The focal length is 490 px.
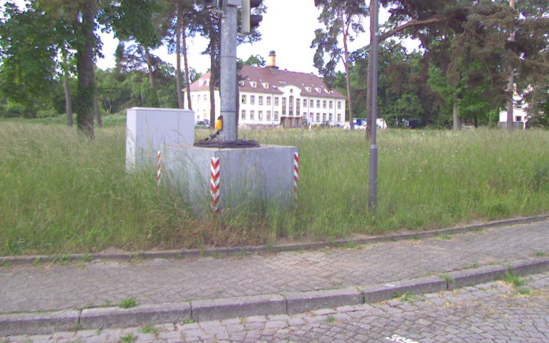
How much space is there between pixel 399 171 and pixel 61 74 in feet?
50.2

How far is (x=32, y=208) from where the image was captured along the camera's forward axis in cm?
583

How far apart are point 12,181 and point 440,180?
6277 mm

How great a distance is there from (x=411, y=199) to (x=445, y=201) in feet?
2.65

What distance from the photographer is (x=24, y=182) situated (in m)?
6.08

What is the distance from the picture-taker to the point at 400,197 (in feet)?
24.9

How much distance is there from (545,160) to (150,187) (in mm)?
7613

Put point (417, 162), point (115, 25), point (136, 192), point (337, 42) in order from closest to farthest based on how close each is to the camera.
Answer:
1. point (136, 192)
2. point (417, 162)
3. point (115, 25)
4. point (337, 42)

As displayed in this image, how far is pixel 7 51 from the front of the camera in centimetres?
1605

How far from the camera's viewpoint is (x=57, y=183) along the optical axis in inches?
236

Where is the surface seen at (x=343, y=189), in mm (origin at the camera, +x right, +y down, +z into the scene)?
(967, 238, 7001)

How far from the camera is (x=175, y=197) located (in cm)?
582

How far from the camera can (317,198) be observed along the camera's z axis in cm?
681

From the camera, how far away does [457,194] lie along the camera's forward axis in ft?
25.6

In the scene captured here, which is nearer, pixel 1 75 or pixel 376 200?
pixel 376 200

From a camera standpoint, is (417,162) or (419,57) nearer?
(417,162)

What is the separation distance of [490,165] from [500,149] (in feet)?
3.03

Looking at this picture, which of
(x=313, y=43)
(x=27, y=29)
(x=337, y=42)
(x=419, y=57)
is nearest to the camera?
(x=27, y=29)

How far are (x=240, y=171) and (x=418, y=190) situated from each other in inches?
124

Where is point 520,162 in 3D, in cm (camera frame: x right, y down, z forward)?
(441, -17, 896)

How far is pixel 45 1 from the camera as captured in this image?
8301 mm

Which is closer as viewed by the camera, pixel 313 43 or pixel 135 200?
pixel 135 200

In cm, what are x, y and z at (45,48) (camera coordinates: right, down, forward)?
(-760, -392, 1573)
